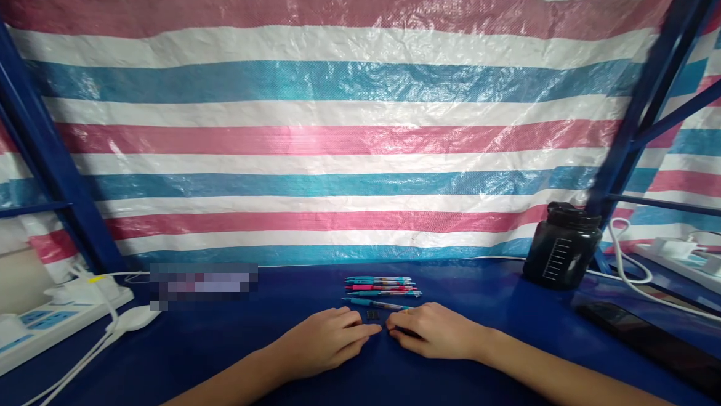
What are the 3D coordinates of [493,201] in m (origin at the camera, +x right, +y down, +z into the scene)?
(0.323, -0.005, 0.461)

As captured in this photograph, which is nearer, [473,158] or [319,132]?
[319,132]

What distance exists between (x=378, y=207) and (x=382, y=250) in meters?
0.167

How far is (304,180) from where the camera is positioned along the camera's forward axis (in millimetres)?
477

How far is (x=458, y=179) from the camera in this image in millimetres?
481

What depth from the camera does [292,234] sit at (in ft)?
1.814

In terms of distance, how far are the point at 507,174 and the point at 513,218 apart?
152 millimetres

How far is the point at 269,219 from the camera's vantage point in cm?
54.2

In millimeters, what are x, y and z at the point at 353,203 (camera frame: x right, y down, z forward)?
(-19, 3, 511)

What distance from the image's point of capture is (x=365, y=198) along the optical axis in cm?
50.3

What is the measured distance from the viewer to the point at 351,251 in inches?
22.21

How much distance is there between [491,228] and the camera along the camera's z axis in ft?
1.597

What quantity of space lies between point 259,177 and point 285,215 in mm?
141

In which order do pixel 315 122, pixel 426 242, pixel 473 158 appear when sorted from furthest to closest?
pixel 426 242
pixel 473 158
pixel 315 122

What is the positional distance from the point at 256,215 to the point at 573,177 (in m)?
0.827

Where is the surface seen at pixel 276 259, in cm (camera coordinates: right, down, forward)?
(-24.2, 21.7, 58.6)

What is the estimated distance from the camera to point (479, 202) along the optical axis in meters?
0.466

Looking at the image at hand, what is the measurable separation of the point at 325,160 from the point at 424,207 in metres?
0.290

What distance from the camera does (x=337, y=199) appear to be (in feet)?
1.656

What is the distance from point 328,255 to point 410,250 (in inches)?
9.07

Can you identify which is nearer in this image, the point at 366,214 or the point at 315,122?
the point at 315,122

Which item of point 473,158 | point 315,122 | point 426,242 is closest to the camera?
point 315,122
